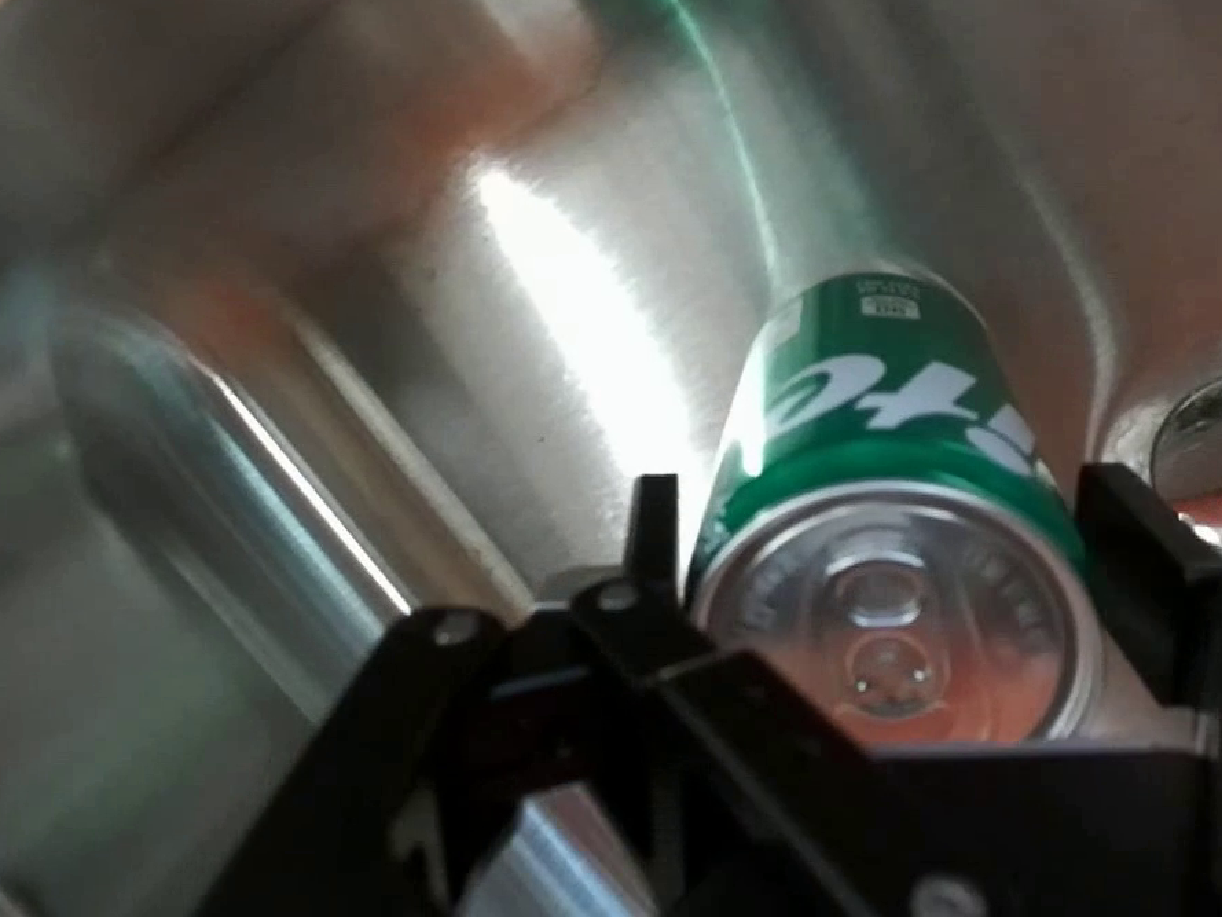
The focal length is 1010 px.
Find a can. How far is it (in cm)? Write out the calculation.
Position in the image: (887, 564)
Endpoints: (707, 510), (1064, 504)
Apparent size = √((1064 − 707)² + (510 − 504)²) = 357 px
True size ≈ 4.6 cm
Depth = focal length × true size ÷ apparent size = 1010 × 4.6 ÷ 357 = 13.0 cm
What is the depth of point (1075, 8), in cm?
19.0
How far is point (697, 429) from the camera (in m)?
0.23
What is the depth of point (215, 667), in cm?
21.2
